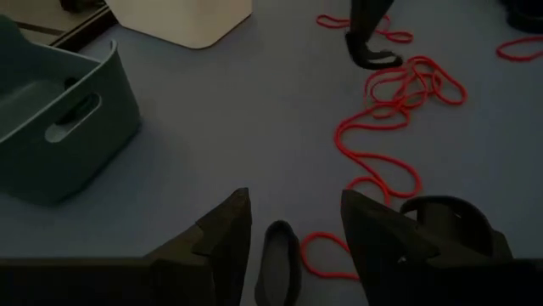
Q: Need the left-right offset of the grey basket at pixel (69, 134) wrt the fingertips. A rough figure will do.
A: left: 16 centimeters
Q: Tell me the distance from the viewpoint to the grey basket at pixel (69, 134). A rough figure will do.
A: approx. 20 centimeters
